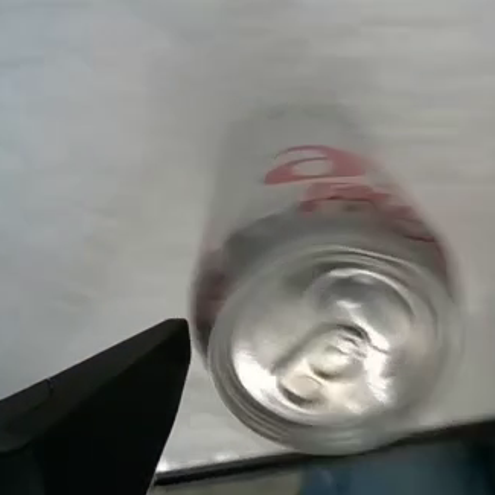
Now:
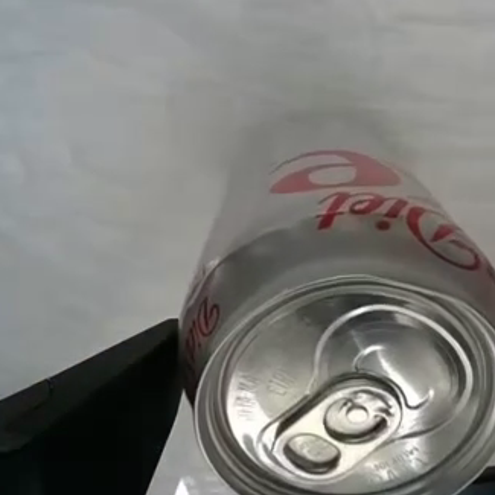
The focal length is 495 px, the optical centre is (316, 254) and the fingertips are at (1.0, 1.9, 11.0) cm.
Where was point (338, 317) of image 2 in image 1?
[317, 280]
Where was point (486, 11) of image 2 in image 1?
[442, 13]
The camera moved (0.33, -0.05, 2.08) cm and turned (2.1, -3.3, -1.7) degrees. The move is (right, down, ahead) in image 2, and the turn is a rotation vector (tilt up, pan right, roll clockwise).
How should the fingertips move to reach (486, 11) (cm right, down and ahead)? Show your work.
In image 1: (442, 13)
Lens distortion: small
Without the rotation = (442, 13) rotated by (-2.1, 3.3, 1.7) degrees = (477, 35)
Disparity in y = 35 − 11 = 24 px
Pixels from centre = 35 − 254 = -219 px
Depth = (focal length × move down − pixels from centre × move ahead) ÷ disparity = (495 × (-0.05) − (-219) × 2.08) ÷ 24 = (-24.75 − (-455.52)) ÷ 24 = 430.77 ÷ 24 = 17.9 cm
Right of the camera = (x − centre x) × depth ÷ focal length = (486 − 316) × 17.9 ÷ 495 = 6.1 cm
Down from the camera = (y − centre y) × depth ÷ focal length = (11 − 254) × 17.9 ÷ 495 = -8.8 cm
From the fingertips = (right, down, depth) − fingertips = (6.1, -8.8, 17.9) − (1.0, 1.9, 11.0) = (5.1, -10.7, 6.9) cm
Between the fingers? no
